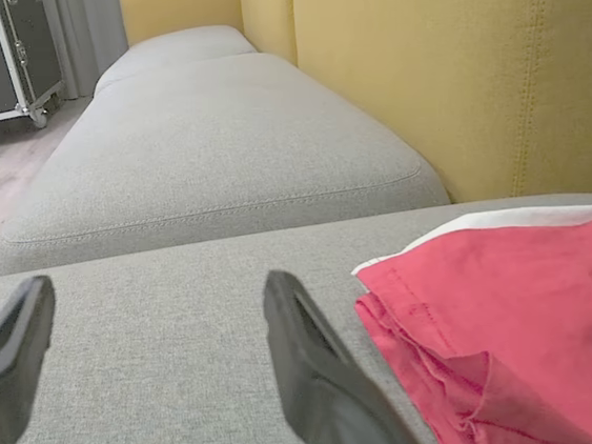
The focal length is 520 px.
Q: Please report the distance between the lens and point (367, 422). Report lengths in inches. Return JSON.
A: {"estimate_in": 3.0}
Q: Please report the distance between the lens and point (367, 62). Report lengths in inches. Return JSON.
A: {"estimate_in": 36.9}
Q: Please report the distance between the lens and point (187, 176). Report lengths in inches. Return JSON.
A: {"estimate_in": 24.9}
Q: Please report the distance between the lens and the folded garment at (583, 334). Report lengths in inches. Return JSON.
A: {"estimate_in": 9.5}
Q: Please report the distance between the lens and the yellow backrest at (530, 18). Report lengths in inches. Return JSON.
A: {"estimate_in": 21.5}
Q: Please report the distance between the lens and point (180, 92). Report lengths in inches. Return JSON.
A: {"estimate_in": 41.1}
